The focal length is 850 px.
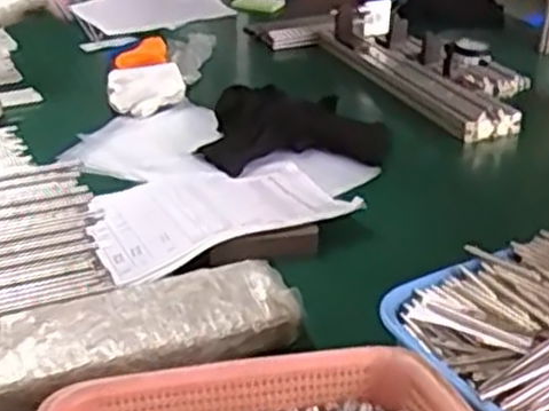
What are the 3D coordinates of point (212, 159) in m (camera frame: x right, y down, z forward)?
(-0.079, -0.058, 1.078)

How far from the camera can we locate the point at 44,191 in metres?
0.84

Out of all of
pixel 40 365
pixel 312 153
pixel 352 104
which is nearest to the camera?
pixel 40 365

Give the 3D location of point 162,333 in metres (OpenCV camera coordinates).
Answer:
(-0.095, 0.108, 0.712)

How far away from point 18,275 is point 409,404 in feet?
1.22

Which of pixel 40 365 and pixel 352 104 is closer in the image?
pixel 40 365

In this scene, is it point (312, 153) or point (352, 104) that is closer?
point (312, 153)

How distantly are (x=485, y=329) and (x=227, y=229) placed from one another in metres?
0.30

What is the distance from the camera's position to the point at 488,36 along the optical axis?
5.225ft

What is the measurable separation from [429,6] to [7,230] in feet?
3.54

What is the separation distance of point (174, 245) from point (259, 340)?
0.18 metres

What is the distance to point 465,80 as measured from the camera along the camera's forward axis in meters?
1.24

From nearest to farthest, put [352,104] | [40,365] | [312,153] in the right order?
[40,365], [312,153], [352,104]

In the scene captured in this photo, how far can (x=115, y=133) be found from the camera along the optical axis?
117.8 cm

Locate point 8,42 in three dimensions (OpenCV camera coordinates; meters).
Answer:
(-0.443, -0.270, 1.402)

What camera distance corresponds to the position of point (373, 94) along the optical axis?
1415 millimetres

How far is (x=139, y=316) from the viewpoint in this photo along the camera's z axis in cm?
73.7

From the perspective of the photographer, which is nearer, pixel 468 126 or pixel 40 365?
pixel 40 365

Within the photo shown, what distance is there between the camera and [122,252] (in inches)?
35.03

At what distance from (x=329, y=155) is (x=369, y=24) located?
0.43 metres

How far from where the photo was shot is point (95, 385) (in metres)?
0.59

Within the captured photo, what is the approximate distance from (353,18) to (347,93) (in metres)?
0.13

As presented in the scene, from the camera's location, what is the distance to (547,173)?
1.43m
